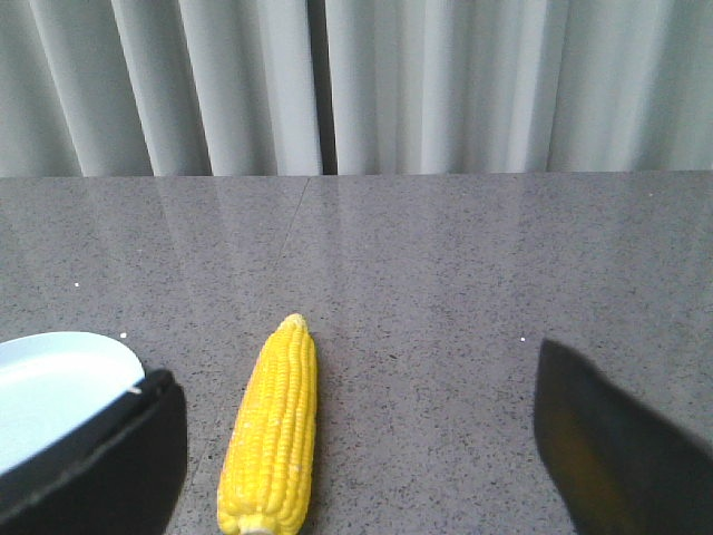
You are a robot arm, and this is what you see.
Approach-axis distance from fingertips to the corn, please. Answer: 166 mm
What lateral and vertical jog brings the TCP onto the line toward the corn? Answer: left 53 mm and down 137 mm
Current distance from fingertips to the plate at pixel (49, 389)? Answer: 386 mm
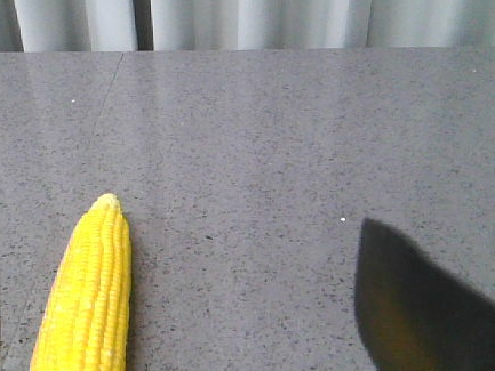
Approach-axis distance from fingertips to the corn, please. Answer: 158 mm
What lateral and vertical jog brings the TCP onto the line toward the corn? Answer: left 50 mm and down 138 mm
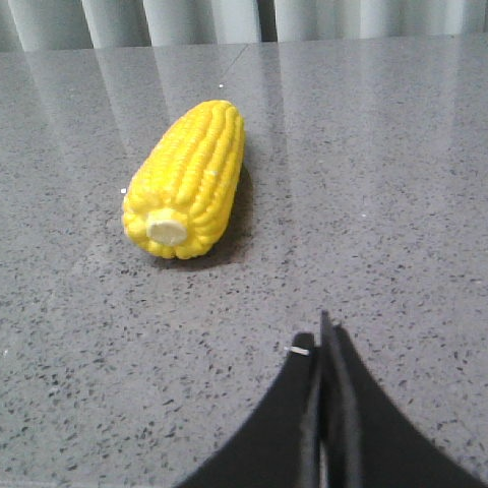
Approach-axis distance from fingertips to the corn, please. Answer: 131 mm
What lateral and vertical jog brings the TCP onto the line toward the corn? Answer: left 64 mm and up 11 mm
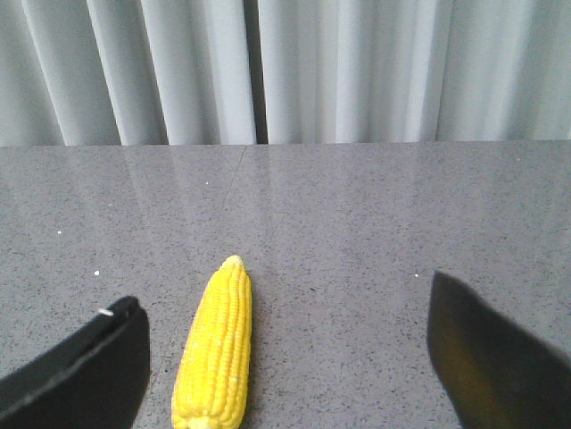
Approach-axis distance from fingertips to the corn, please. Answer: 166 mm
What lateral and vertical jog brings the TCP onto the line toward the corn? Answer: left 53 mm and down 139 mm
